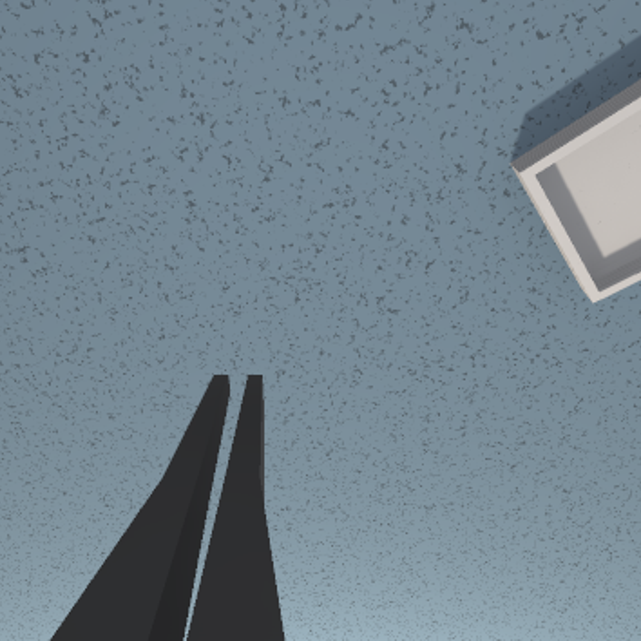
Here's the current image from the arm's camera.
### Is the spot at column 402, row 618 located on the left relative to the gripper in this image? Answer yes or no.
No

### How far in the gripper's pointing direction does the spot at column 276, row 554 lie beyond the fingertips? Use a full sentence.
Moving straight along its axis, the tool tip reaches the level of the spot at column 276, row 554 after 0.117 m.

### if the hand moves 0.2 m straight ahead, does it still fall short of the spot at column 402, row 618
Answer yes or no.
No

### Does the robot need to move its hand up or down, as its camera sees things, to point at the spot at column 276, row 554? Use a full sentence.
In the gripper's camera frame, the direction toward the spot at column 276, row 554 is down.

